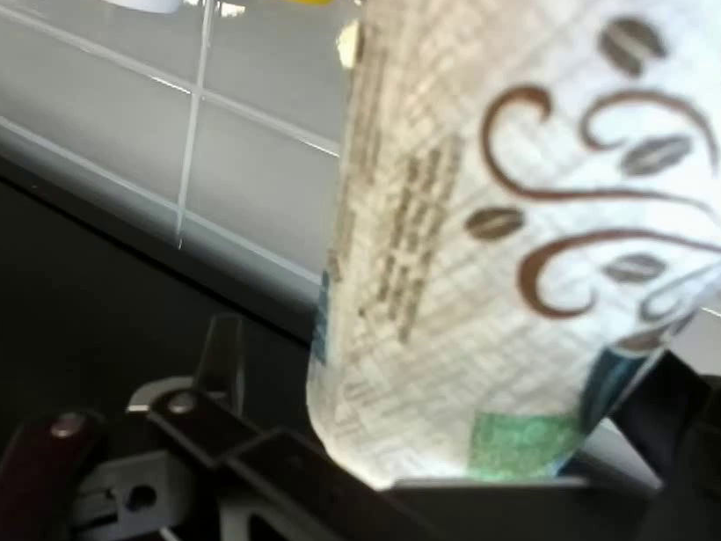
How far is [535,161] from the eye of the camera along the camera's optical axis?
3.40 inches

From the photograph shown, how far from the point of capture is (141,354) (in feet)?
1.30

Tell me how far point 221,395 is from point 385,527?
54mm

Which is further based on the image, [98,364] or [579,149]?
[98,364]

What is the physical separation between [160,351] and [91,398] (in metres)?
0.06

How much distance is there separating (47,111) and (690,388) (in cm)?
54.4

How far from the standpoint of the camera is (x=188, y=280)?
476mm

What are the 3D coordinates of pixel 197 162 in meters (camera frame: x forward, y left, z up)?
(0.486, 0.126, 0.084)

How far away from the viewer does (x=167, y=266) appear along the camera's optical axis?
1.579 feet

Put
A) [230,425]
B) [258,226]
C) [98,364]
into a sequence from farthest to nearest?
[258,226]
[98,364]
[230,425]

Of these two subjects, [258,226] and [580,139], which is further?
[258,226]

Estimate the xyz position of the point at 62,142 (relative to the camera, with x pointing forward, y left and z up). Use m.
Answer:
(0.536, 0.258, 0.111)

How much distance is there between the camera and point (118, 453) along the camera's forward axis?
0.11 m

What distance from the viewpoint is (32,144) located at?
1.810 feet

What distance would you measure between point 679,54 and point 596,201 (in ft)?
0.07

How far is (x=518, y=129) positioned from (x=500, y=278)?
0.02 metres

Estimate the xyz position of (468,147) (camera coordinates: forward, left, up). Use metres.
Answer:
(0.088, -0.014, 0.017)

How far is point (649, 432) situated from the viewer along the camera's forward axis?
0.14 m

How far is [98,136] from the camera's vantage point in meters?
0.52

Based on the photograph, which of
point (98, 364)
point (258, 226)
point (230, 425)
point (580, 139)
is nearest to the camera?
point (580, 139)

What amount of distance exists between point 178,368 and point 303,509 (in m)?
0.33

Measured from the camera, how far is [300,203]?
462 mm

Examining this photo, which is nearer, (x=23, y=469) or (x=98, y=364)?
(x=23, y=469)
